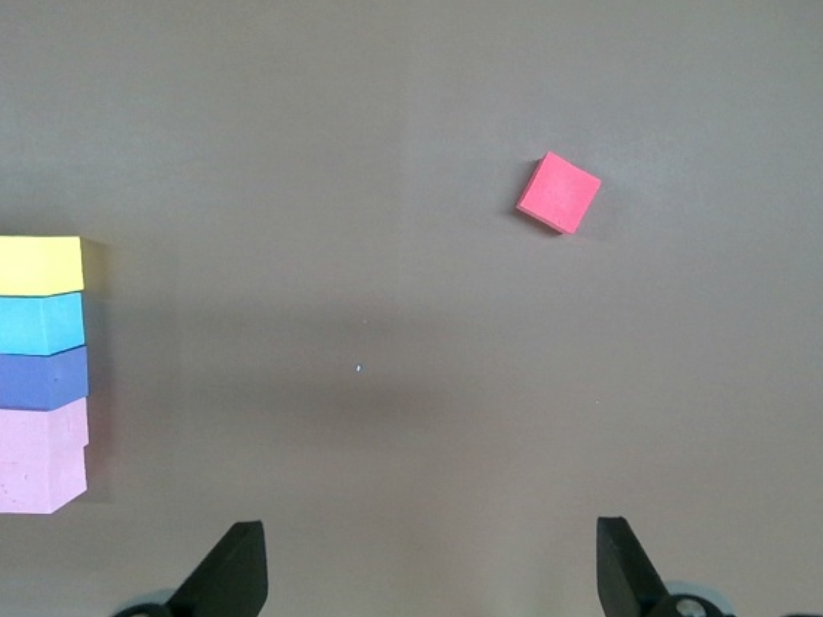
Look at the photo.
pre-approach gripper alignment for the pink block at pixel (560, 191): 105 mm right, 144 mm up
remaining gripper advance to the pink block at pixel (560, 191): 410 mm
